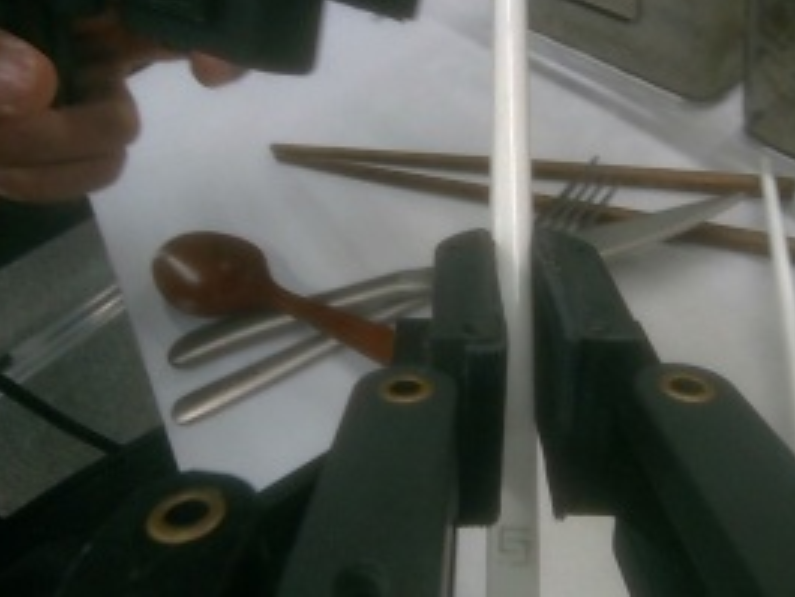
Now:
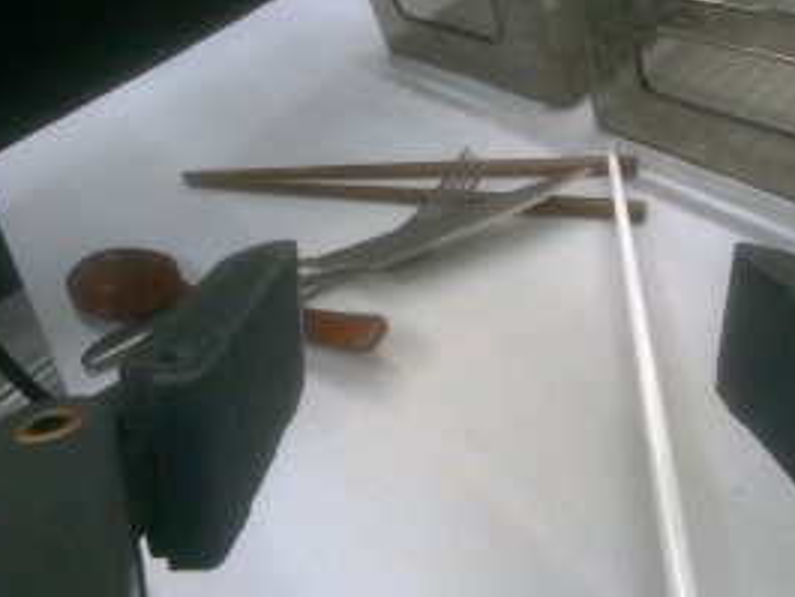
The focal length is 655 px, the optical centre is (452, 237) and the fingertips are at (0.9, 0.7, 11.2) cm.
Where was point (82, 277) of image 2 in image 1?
[167, 262]
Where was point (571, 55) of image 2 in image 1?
[722, 44]
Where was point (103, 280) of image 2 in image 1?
[189, 268]
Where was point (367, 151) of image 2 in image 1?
[473, 139]
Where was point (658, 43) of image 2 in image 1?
out of view
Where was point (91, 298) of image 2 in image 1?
[176, 287]
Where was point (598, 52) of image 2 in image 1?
[766, 53]
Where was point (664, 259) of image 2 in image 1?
out of view
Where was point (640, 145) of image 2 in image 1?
out of view
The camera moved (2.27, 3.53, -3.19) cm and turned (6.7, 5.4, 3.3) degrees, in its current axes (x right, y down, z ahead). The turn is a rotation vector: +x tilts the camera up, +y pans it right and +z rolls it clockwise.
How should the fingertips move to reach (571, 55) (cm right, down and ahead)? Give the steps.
In image 1: (722, 44)
Lens distortion: small
With the camera's turn undone = (722, 44) rotated by (-6.7, -5.4, -3.3) degrees = (637, 117)
Parallax in x = 637 - 571 = 66 px
Pixels from centre = 637 - 452 = 185 px
Depth = (focal length · move right - pixels from centre · move ahead) / parallax = (655 · 2.27 - 185 · (-3.19)) / 66 = (1486.85 - (-590.15)) / 66 = 2077 / 66 = 31.5 cm
Right of the camera = (x - centre x) · depth / focal length = (571 - 452) · 31.5 / 655 = 5.7 cm
Down from the camera = (y - centre y) · depth / focal length = (55 - 237) · 31.5 / 655 = -8.8 cm
From the fingertips = (right, down, depth) - fingertips = (5.7, -8.8, 31.5) - (0.9, 0.7, 11.2) = (4.8, -9.5, 20.3) cm
Would closing now pinch that exact spot? no
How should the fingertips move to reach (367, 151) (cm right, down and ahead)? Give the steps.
In image 1: (473, 139)
Lens distortion: small
With the camera's turn undone = (473, 139) rotated by (-6.7, -5.4, -3.3) degrees = (408, 217)
Parallax in y = 217 - 151 = 66 px
Pixels from centre = 217 - 237 = -20 px
Depth = (focal length · move down - pixels from centre · move ahead) / parallax = (655 · 3.53 - (-20) · (-3.19)) / 66 = (2312.15 - 63.8) / 66 = 2248.35 / 66 = 34.1 cm
Right of the camera = (x - centre x) · depth / focal length = (367 - 452) · 34.1 / 655 = -4.4 cm
Down from the camera = (y - centre y) · depth / focal length = (151 - 237) · 34.1 / 655 = -4.5 cm
From the fingertips = (right, down, depth) - fingertips = (-4.4, -4.5, 34.1) - (0.9, 0.7, 11.2) = (-5.3, -5.2, 22.9) cm
Would closing now pinch that exact spot? no
